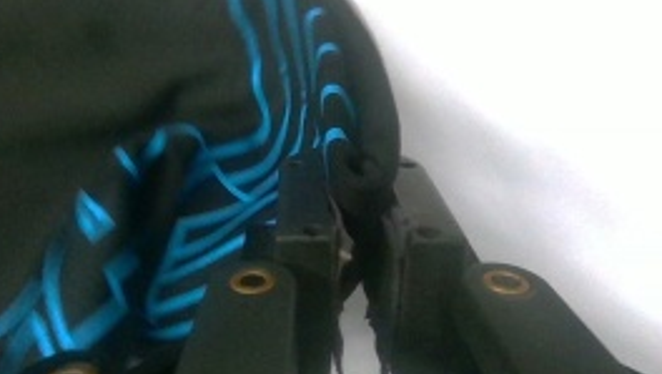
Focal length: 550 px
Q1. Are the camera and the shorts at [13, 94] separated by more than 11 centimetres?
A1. yes

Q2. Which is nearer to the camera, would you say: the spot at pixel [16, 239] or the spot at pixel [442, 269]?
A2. the spot at pixel [442, 269]

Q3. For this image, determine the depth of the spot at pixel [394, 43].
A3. 15.3 centimetres

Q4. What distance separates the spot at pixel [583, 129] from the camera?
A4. 13.7 centimetres

